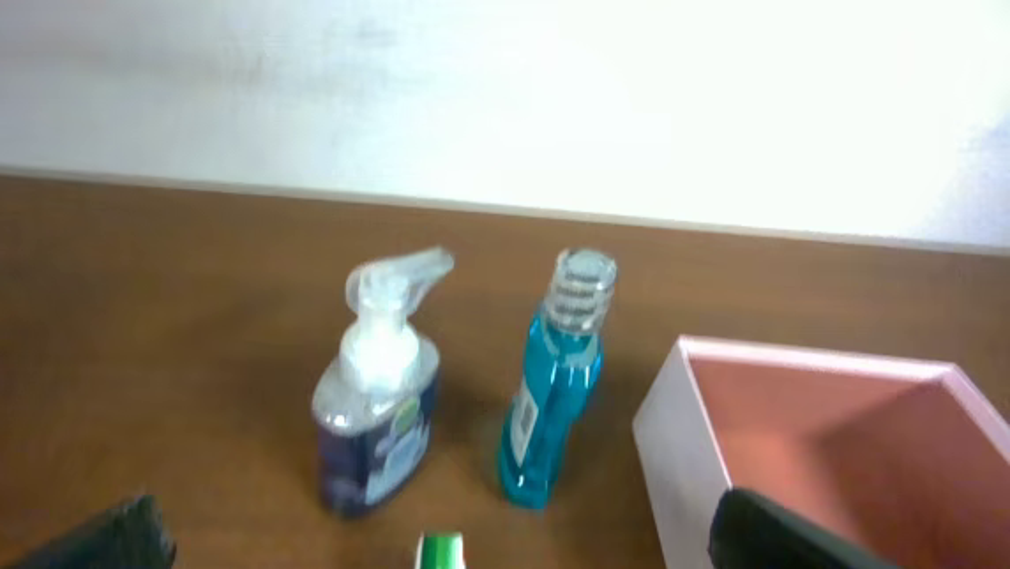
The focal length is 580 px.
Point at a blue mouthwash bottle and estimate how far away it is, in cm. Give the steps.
Location: (564, 341)
Edge pixels: (525, 370), (592, 387)
Size in the image = √((592 − 525)² + (387 − 370)²) = 69 px
Physical size ≈ 3.6 cm
Distance from the camera = focal length × physical size ÷ size in the image = 580 × 3.6 ÷ 69 = 30.3 cm
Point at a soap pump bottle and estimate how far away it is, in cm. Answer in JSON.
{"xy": [376, 391], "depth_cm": 29.2}
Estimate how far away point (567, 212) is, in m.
0.650
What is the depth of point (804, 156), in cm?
60.5
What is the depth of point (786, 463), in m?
0.416
